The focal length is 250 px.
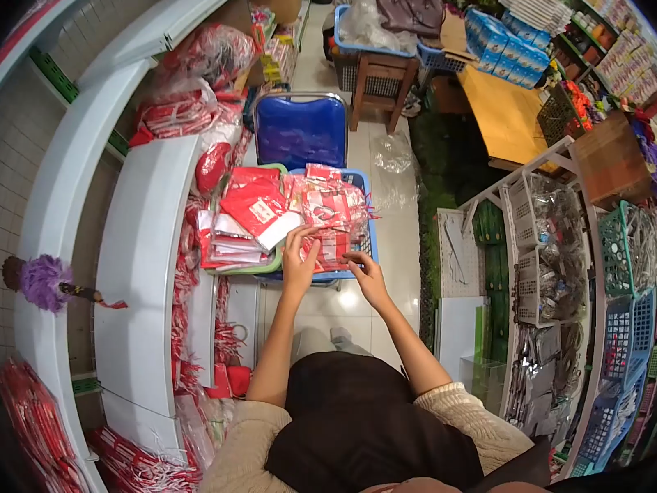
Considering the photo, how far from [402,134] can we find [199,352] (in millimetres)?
1777

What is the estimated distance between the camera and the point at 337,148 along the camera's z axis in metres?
0.89

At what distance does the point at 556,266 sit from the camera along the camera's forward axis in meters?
0.76

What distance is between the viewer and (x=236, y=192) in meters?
0.82

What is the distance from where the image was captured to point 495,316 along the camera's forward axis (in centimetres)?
122.2

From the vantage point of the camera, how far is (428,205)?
1.48 meters

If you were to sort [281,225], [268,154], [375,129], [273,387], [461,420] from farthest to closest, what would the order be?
[375,129]
[268,154]
[281,225]
[273,387]
[461,420]

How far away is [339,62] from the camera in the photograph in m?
1.13

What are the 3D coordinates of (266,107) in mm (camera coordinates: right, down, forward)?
(-208, -467, 741)

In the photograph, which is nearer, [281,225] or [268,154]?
[281,225]

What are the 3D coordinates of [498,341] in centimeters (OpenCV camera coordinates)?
(100.6, 56.3, 116.8)

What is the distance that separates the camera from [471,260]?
4.474ft

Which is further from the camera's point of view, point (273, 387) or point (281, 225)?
point (281, 225)

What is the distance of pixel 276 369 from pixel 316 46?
2465 mm

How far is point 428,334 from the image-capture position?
1.30 m

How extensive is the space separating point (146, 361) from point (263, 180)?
71.3 cm

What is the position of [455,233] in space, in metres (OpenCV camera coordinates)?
(0.774, -0.082, 1.405)

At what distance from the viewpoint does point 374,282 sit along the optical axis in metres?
0.48

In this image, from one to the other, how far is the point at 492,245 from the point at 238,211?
132.6 centimetres

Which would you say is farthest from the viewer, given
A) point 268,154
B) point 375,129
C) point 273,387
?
point 375,129

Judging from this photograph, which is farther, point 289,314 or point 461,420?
point 289,314

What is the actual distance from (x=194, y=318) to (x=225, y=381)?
32.8cm

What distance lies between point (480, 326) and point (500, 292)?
9.02 inches
